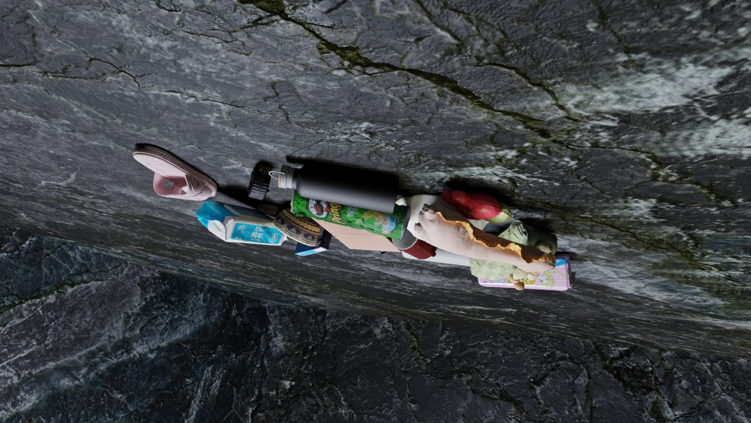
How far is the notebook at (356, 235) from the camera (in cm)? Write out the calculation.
Edge pixels: (313, 219), (399, 251)
Actual size ~ 20.8 cm
Apparent size = sqrt((399 - 313)**2 + (251 - 219)**2) = 92 px
Focal length ~ 540 px
Distance from the camera = focal length * actual size / apparent size = 540 * 20.8 / 92 = 122.1 cm
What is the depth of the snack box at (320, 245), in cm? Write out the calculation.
Edge pixels: (295, 254), (331, 235)
Actual size ~ 10.3 cm
Apparent size = sqrt((331 - 295)**2 + (254 - 235)**2) = 41 px
Distance from the camera = focal length * actual size / apparent size = 540 * 10.3 / 41 = 135.7 cm
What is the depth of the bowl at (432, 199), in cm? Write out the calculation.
Edge pixels: (408, 231), (486, 220)
Actual size ~ 15.7 cm
Apparent size = sqrt((486 - 408)**2 + (231 - 220)**2) = 79 px
Distance from the camera = focal length * actual size / apparent size = 540 * 15.7 / 79 = 107.3 cm
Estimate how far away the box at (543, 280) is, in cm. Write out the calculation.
Edge pixels: (479, 284), (569, 256)
Actual size ~ 23.3 cm
Apparent size = sqrt((569 - 479)**2 + (284 - 256)**2) = 94 px
Distance from the camera = focal length * actual size / apparent size = 540 * 23.3 / 94 = 133.9 cm
